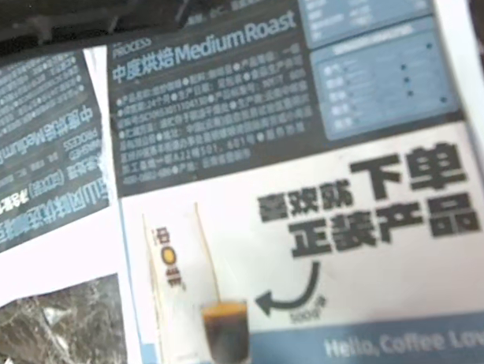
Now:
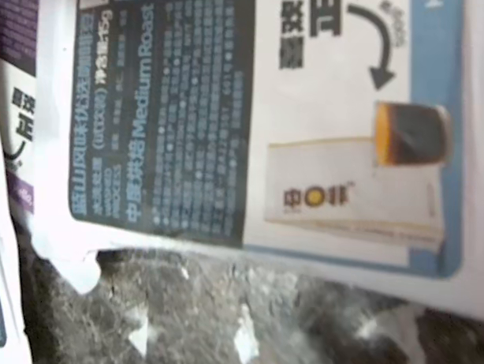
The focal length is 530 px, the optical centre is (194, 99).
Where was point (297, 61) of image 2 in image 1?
moved
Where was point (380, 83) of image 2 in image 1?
moved
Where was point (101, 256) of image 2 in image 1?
hidden
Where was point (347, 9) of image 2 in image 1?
moved
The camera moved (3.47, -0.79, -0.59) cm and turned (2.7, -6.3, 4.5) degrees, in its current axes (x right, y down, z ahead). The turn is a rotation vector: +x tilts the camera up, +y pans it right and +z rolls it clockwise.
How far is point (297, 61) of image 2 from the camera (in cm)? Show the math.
In image 1: it moved, so can't triangulate
Depth by eye ~ 11.3 cm
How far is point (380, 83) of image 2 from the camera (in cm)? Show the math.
In image 1: it moved, so can't triangulate
Depth by eye ~ 10.3 cm
